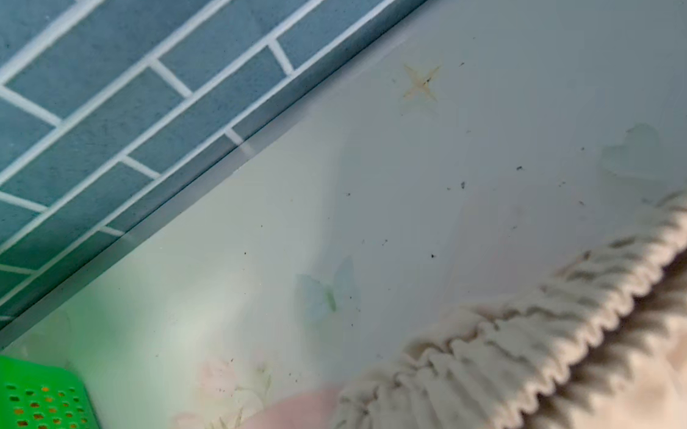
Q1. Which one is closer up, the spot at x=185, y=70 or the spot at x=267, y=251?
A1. the spot at x=185, y=70

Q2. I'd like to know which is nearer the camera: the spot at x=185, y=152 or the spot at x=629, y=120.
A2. the spot at x=629, y=120

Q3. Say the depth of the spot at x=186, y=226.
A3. 0.313 metres

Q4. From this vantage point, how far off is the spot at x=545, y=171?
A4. 0.255 metres

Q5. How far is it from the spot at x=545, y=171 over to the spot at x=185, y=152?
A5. 0.245 metres

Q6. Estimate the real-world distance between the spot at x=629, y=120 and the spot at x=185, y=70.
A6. 0.271 metres

